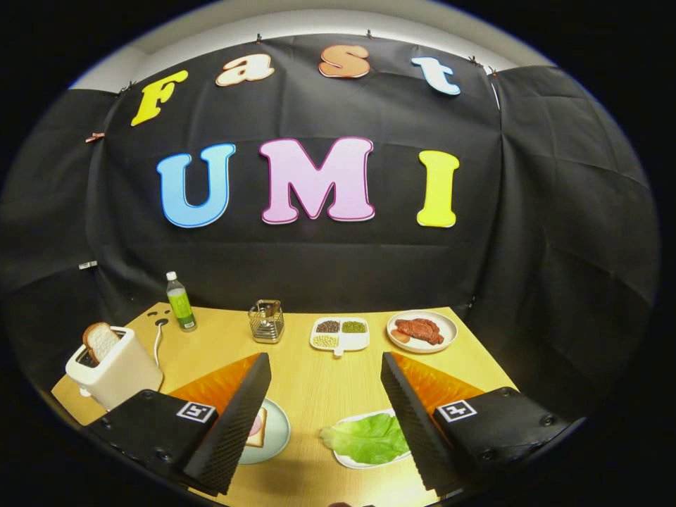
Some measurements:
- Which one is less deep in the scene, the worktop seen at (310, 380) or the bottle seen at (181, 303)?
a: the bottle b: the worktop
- b
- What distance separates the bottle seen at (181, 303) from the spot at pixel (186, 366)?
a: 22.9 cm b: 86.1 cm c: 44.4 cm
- a
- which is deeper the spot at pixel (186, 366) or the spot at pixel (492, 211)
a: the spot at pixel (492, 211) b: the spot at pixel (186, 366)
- a
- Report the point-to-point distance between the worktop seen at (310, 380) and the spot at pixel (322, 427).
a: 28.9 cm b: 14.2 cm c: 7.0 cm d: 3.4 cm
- b
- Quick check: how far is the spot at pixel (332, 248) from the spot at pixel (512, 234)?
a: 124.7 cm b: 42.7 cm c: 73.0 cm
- c
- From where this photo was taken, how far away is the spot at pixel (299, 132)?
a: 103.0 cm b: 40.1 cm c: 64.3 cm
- c
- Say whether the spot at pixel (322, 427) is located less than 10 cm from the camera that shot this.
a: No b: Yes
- a
